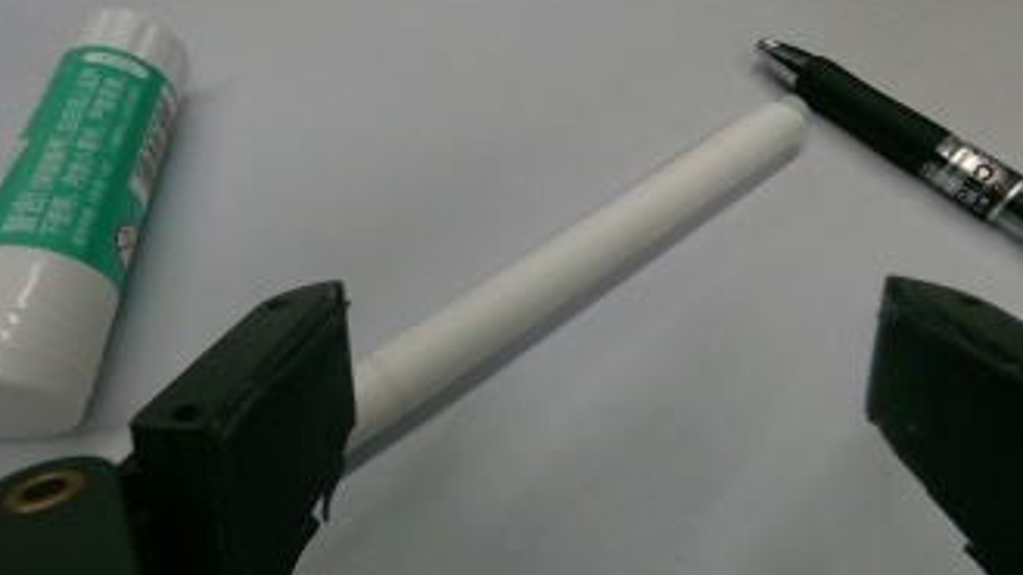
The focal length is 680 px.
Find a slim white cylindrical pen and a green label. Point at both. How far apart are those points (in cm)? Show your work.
Slim white cylindrical pen: at (595, 237), depth ≈ 14.1 cm
Green label: at (48, 228), depth ≈ 12.1 cm
Offset across the image ≈ 10.1 cm
Depth offset = 14.1 - 12.1 = 2.0 cm
Total distance = sqrt(offset across the image^2 + depth offset^2) = sqrt(10.1^2 + 2.0^2) = 10.3 cm
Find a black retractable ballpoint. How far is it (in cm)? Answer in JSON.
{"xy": [968, 175], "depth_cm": 15.5}
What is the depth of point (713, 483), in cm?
12.2
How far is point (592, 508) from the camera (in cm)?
11.9
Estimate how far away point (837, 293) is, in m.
0.145
